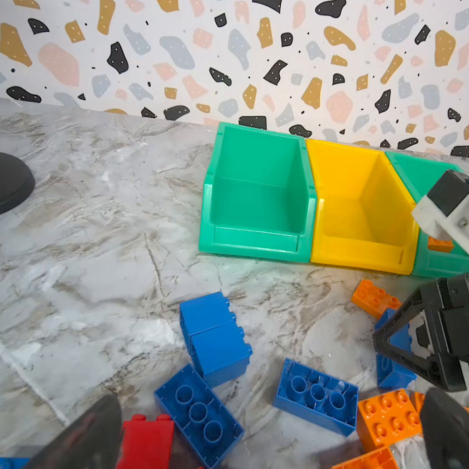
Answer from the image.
Suppose the blue lego located at (313, 394) is pushed on its left side, camera view. Does it slide toward the blue brick located at (5, 466)?
Answer:
No.
Does nudging the blue brick located at (5, 466) toward the right edge of the picture mean closing in on the orange lego located at (389, 421) sideways?
Answer:
Yes.
To make the blue lego located at (313, 394)'s bounding box enclose the orange lego located at (389, 421) as well, do you extend it on the left or right side?
Answer:
Right.
